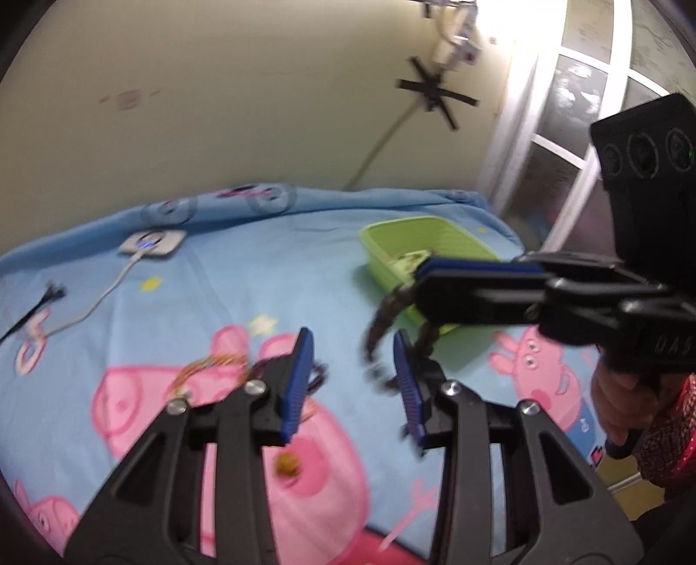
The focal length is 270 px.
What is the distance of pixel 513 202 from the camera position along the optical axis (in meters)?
0.608

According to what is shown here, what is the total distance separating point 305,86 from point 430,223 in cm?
27.6

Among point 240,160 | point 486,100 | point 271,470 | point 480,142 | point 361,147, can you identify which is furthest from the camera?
point 480,142

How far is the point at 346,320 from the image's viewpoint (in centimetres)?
27.3

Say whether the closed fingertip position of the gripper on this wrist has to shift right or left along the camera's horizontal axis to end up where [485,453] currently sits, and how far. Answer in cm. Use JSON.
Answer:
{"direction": "right", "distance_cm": 3.3}

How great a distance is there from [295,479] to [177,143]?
394 millimetres

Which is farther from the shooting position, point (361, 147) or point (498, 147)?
point (498, 147)

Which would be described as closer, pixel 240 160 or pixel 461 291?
pixel 461 291

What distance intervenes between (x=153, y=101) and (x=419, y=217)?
406 mm

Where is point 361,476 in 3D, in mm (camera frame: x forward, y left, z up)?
(157, -7, -147)

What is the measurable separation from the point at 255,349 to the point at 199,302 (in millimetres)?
86

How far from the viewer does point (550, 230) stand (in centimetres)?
53.5

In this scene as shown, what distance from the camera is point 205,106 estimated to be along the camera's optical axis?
10.19 inches

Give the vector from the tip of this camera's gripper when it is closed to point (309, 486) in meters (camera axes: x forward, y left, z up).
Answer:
(0.014, 0.030, -0.114)

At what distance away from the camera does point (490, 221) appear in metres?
0.545

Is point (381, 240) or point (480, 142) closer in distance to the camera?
point (381, 240)

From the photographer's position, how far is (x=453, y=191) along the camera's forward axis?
55.8 cm

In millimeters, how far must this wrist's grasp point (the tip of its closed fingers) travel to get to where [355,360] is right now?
115

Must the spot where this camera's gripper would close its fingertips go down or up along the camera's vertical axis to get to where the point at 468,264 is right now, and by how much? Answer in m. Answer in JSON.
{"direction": "up", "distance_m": 0.039}

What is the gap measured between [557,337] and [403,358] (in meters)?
0.058

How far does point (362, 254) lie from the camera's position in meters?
0.367

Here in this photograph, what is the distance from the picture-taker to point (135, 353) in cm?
18.3

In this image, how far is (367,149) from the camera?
1.411ft

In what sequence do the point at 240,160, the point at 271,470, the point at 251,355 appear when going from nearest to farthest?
the point at 271,470 < the point at 251,355 < the point at 240,160

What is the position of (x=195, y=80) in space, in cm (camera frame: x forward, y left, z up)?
(22.7, 19.7, 24.7)

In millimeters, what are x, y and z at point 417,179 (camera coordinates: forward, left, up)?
(530, -138, 204)
